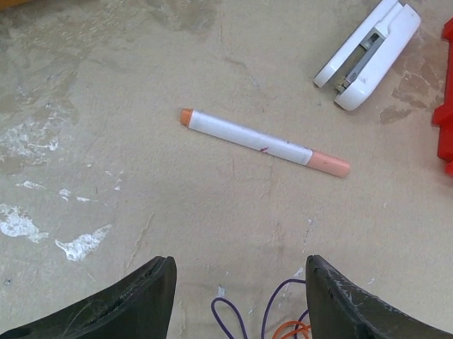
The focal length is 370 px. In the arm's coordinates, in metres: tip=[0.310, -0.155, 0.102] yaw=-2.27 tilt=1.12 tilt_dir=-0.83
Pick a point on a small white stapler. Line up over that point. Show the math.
Small white stapler: at (385, 31)
Spot straight below the gripper: (206, 278)
Error right in the image ≈ 0.124 m
Error up in the image ≈ 0.187 m
Image right, in the arm's axes = (cos(yaw), sin(yaw)) = (cos(-2.27), sin(-2.27)) = (-0.644, -0.765)
Image up, in the arm's axes = (-sin(yaw), cos(yaw)) = (0.765, -0.644)
Move = error right · image right + error up · image up = 0.124 · (-0.644, -0.765) + 0.187 · (0.765, -0.644) = (0.063, -0.215) m
Target = tip + move = (0.310, -0.155) + (0.063, -0.215) = (0.373, -0.370) m
Distance to move = √(0.063² + (-0.215)²) = 0.224 m
Lined up to begin with (within 0.02 m)? 0.224 ≥ 0.02, so no
